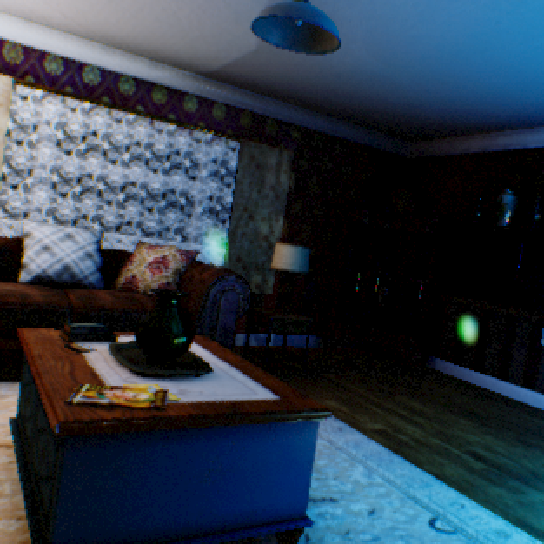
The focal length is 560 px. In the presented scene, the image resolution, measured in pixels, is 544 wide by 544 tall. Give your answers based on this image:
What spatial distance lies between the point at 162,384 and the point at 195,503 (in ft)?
1.80

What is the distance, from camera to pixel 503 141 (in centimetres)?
669

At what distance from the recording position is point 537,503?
331cm

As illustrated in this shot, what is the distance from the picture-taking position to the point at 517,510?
319 centimetres

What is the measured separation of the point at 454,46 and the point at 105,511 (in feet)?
13.5

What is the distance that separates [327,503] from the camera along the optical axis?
3.01 meters

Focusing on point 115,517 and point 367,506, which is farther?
point 367,506

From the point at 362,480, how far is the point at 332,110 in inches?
202

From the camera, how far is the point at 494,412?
17.9 feet

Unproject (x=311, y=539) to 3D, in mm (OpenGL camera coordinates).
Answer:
(206, -1285, -2616)

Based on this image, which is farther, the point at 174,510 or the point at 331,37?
the point at 331,37

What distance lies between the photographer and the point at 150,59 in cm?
654

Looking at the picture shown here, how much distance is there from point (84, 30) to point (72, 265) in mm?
2346

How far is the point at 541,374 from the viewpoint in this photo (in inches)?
232

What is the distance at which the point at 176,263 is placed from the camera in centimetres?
596

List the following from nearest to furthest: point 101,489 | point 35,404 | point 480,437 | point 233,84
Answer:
1. point 101,489
2. point 35,404
3. point 480,437
4. point 233,84

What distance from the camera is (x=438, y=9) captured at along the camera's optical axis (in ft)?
12.6

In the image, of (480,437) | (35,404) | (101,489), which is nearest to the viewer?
(101,489)

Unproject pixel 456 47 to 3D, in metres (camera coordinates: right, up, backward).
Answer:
(1.53, 1.83, -4.43)

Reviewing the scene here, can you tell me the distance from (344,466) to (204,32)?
4007 millimetres

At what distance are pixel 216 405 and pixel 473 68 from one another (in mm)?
3960

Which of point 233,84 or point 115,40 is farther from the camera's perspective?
point 233,84

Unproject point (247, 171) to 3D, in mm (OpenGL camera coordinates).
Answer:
(-241, 1252, -7177)
